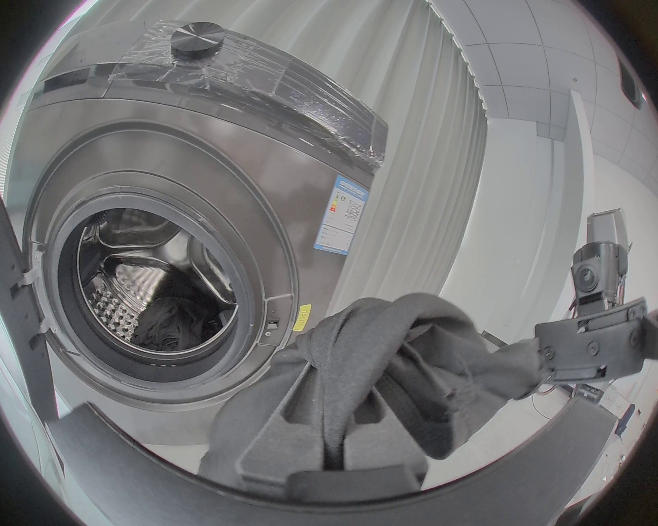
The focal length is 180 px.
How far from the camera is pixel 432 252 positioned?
1475 millimetres

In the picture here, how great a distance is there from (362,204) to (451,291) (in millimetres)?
2374

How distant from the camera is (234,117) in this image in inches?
5.42

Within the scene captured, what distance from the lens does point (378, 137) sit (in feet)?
0.766

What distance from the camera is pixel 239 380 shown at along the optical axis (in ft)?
0.895

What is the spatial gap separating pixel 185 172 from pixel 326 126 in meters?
0.168

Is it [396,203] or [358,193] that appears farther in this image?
[396,203]

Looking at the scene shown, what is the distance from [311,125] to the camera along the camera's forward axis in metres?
0.177

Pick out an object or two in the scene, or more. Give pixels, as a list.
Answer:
- garment (383, 363)

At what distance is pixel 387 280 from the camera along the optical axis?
3.910 ft

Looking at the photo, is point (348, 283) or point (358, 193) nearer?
point (358, 193)

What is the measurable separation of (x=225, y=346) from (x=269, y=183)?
0.886ft

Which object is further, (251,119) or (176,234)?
(176,234)

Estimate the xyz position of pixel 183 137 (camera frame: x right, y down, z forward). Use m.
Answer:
(-0.146, -0.126, 0.124)

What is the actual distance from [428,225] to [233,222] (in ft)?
4.555

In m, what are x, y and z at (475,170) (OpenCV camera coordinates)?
(1.658, -1.048, 1.523)

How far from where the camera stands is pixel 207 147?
0.461 feet

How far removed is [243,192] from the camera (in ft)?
0.595
